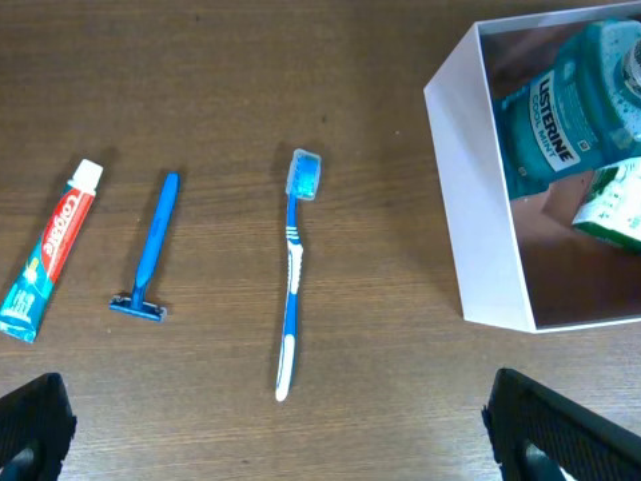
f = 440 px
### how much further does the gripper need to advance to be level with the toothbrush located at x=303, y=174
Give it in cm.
25.0

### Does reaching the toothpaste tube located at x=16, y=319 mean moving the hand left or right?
left

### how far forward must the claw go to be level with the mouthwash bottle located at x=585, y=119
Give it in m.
0.161

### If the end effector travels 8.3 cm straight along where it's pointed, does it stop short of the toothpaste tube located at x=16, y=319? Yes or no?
Yes.

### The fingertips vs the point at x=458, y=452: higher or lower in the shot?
Higher.

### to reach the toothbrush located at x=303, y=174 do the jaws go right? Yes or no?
Yes.

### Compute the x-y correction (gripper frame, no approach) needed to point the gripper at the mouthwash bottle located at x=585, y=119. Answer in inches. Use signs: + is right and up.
(6.3, 1.2)

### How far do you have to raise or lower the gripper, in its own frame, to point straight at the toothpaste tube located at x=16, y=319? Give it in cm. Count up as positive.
-12.1

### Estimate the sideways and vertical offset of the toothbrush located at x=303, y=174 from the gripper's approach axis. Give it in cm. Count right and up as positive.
(1.6, -2.8)

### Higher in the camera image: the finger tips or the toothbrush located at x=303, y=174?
The toothbrush located at x=303, y=174.

